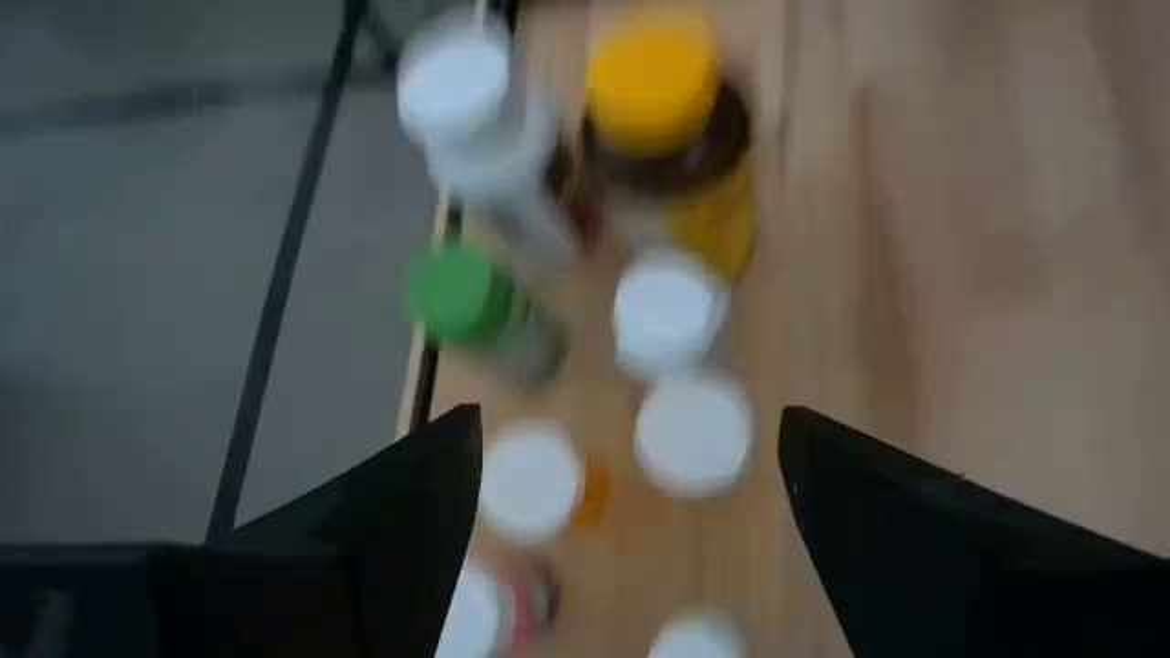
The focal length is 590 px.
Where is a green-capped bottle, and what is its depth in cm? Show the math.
Pixel: (478, 313)
Edge pixels: (460, 348), (515, 282)
Span in pixels = √((515 − 460)² + (348 − 282)²) = 86 px
Actual span ≈ 3.7 cm
Distance from the camera = focal length × actual span / span in pixels = 590 × 3.7 / 86 = 25.4 cm
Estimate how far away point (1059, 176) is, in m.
0.323
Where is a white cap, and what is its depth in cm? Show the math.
Pixel: (691, 435)
Edge pixels: (637, 435), (752, 435)
Span in pixels = 752 − 637 = 115 px
Actual span ≈ 4.4 cm
Distance from the camera = focal length × actual span / span in pixels = 590 × 4.4 / 115 = 22.6 cm
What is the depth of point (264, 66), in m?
1.880
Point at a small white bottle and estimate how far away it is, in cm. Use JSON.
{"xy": [481, 119], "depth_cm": 23.7}
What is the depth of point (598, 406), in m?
0.312
